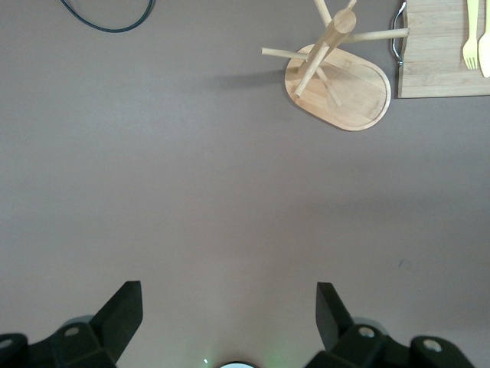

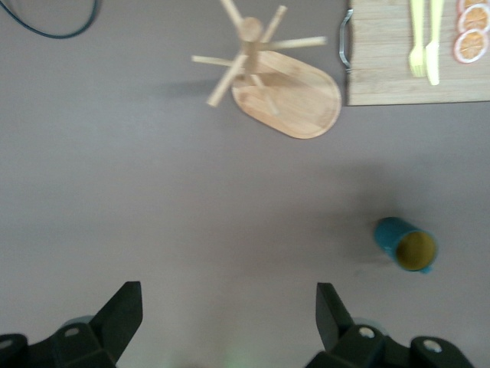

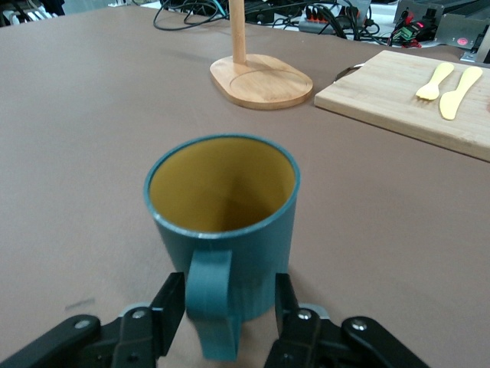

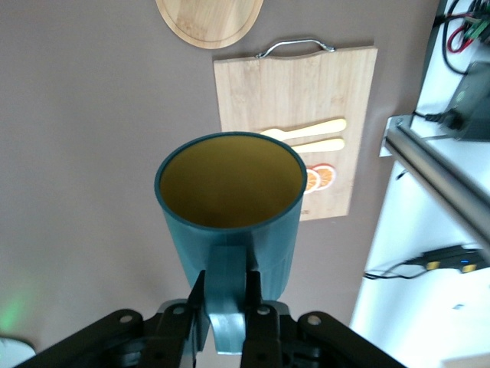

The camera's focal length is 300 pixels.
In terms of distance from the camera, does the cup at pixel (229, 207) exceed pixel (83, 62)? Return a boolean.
False
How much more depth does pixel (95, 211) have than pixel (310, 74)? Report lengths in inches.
About 5.1 inches
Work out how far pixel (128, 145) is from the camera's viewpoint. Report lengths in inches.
About 19.5 inches
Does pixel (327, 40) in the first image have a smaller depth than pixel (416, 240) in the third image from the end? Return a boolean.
True
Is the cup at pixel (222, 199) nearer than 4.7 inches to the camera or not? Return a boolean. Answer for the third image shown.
False
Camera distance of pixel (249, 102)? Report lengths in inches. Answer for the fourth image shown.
About 17.9 inches
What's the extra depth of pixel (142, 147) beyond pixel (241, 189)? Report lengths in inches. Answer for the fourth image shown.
About 11.9 inches
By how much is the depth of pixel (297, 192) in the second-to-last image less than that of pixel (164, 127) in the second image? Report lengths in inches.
18.2 inches
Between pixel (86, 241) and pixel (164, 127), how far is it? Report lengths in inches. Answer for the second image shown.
About 12.1 inches
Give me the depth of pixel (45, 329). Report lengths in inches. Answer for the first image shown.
About 28.6 inches
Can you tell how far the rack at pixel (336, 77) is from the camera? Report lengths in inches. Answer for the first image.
About 23.2 inches
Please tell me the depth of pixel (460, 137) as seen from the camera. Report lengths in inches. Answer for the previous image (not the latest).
About 12.6 inches
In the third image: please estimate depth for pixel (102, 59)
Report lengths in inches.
About 24.5 inches
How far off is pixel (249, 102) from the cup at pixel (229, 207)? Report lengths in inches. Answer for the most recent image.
About 11.4 inches
